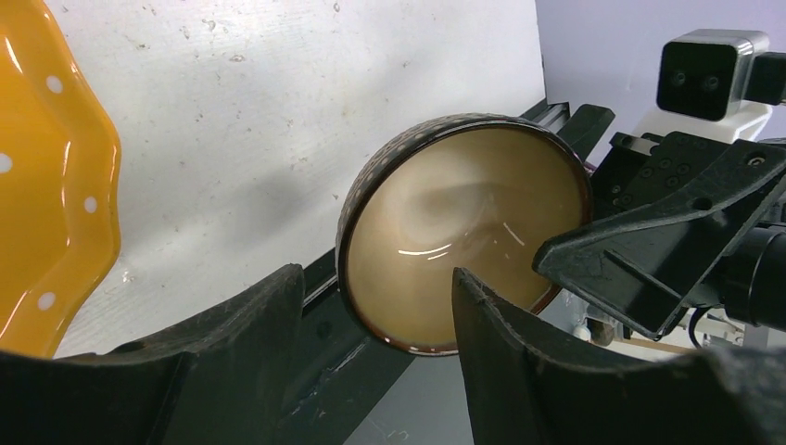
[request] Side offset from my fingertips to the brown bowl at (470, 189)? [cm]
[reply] 4.1 right
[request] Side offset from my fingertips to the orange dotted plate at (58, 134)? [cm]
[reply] 12.9 left
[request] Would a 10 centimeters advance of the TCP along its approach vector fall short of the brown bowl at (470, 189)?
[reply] no
